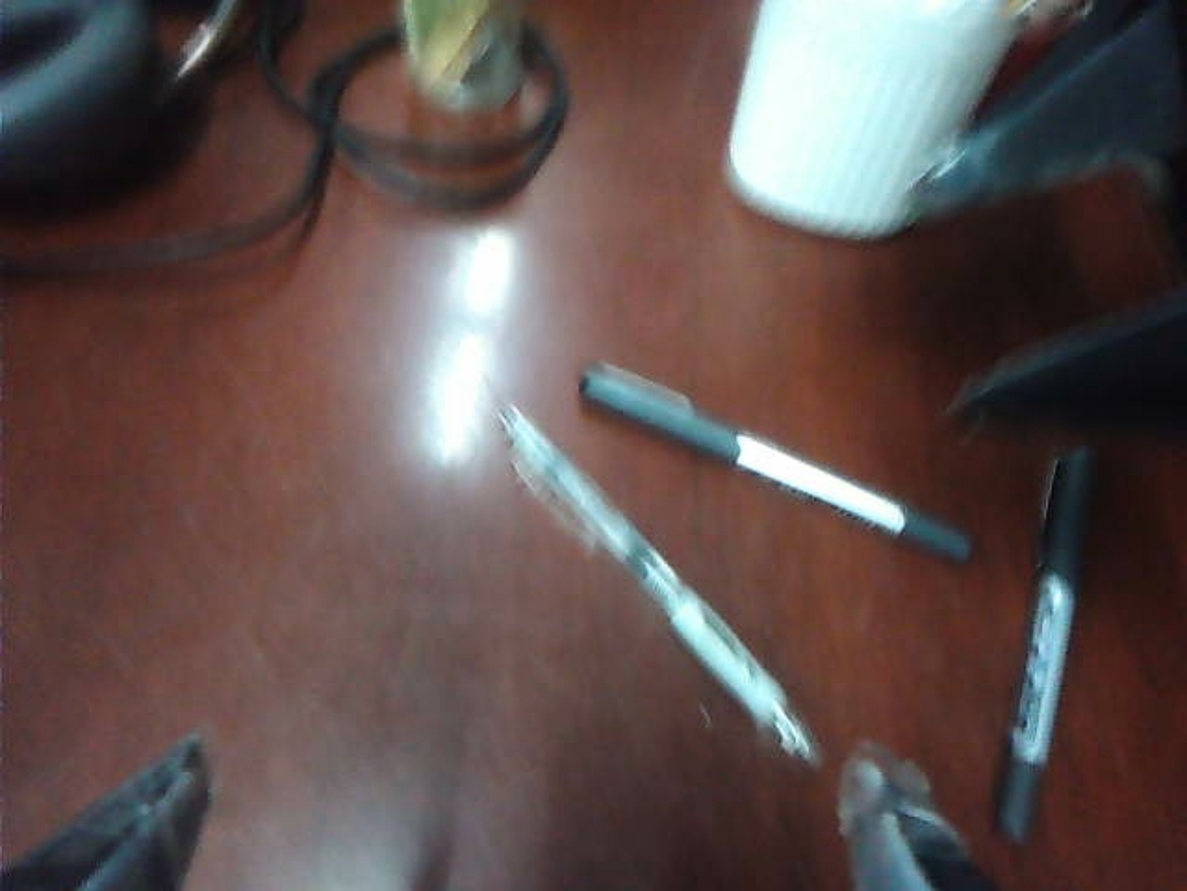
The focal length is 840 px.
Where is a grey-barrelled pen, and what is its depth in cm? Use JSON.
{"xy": [627, 394], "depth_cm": 28.6}
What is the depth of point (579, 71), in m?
0.39
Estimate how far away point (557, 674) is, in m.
0.24
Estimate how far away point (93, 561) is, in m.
0.25
